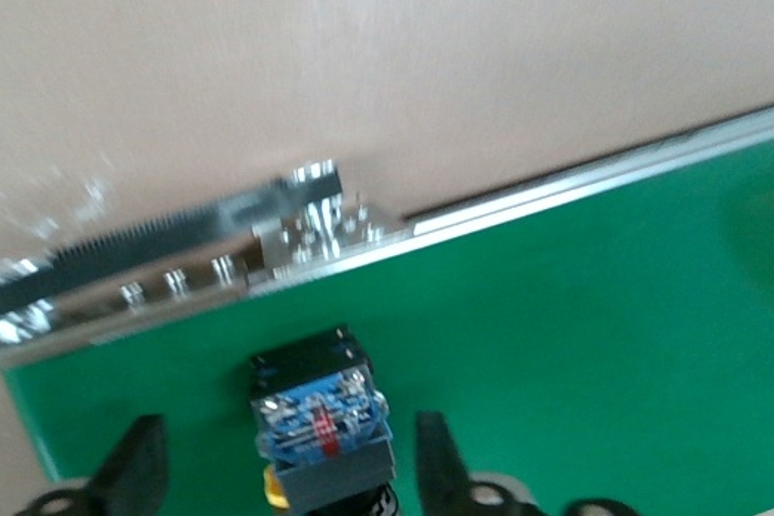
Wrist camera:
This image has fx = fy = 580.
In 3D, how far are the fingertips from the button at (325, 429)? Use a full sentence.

The separation between the fingertips and the button at (325, 429) measures 1.1 cm.

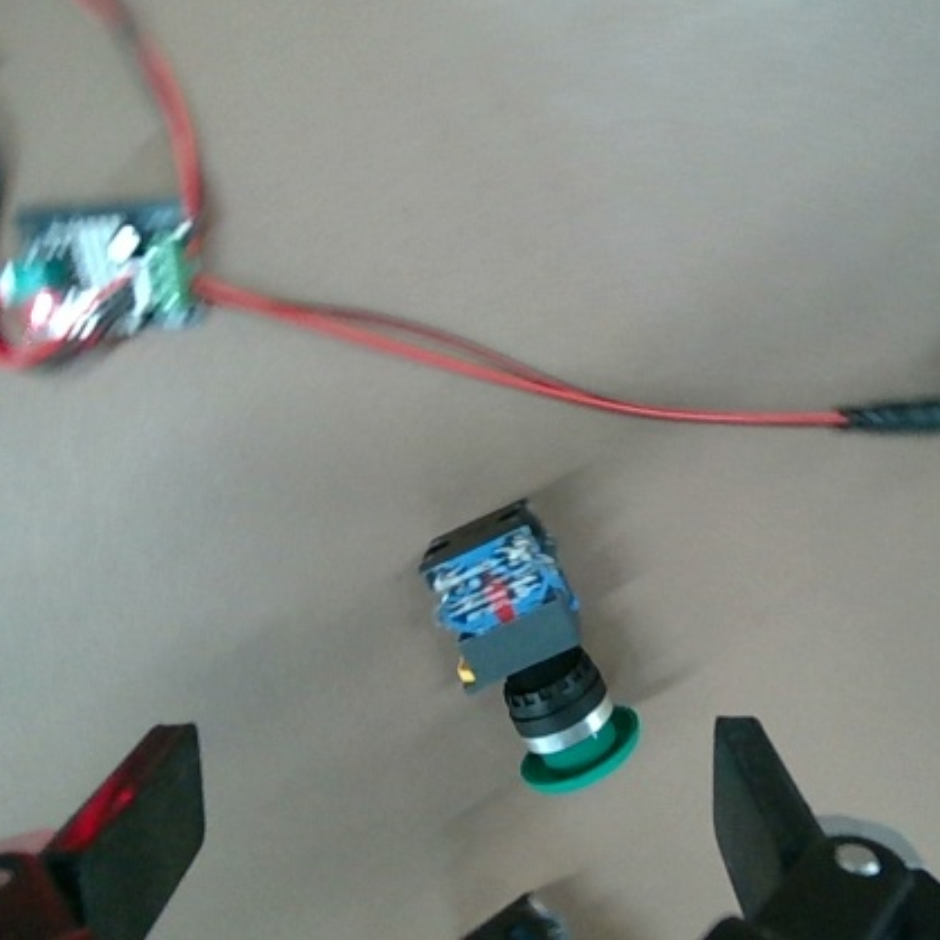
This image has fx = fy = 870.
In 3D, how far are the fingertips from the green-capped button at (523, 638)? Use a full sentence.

The separation between the fingertips and the green-capped button at (523, 638) measures 7.9 cm.

